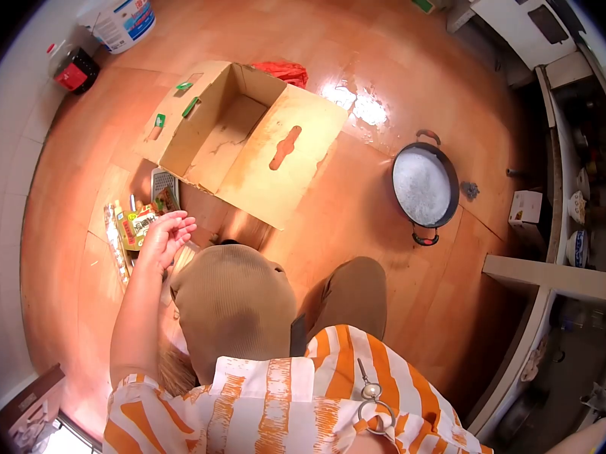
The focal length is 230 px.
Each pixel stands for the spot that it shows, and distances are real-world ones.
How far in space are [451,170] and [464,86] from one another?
0.558m

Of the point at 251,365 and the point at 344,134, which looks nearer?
the point at 251,365

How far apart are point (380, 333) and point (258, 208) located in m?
0.393

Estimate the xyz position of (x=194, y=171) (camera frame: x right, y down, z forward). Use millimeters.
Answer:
(-304, -159, 593)

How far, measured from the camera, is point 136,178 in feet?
1.881

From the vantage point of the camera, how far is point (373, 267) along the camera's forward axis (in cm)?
54.1

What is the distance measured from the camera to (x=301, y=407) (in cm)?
13.4

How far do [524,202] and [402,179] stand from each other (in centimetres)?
70.0

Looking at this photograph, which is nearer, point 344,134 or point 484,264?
point 344,134

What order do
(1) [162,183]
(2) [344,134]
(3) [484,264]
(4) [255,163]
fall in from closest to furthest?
(4) [255,163] → (1) [162,183] → (2) [344,134] → (3) [484,264]

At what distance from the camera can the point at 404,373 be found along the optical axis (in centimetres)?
22.3

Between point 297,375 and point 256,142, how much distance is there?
1.414ft

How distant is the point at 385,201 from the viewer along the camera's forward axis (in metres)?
0.667

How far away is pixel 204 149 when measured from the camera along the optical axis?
59.7 centimetres

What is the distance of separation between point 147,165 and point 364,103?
2.285 feet

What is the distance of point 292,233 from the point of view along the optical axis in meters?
0.623

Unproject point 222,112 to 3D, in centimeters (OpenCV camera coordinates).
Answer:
(-23.3, -33.4, 59.0)

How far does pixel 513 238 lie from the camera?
740 mm

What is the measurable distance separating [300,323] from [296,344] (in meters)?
0.032

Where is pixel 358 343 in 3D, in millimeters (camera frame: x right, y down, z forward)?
(84, 176, 313)

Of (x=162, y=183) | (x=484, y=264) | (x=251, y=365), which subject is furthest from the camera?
(x=484, y=264)

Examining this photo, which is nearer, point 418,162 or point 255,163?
point 255,163

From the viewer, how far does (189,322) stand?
0.658ft
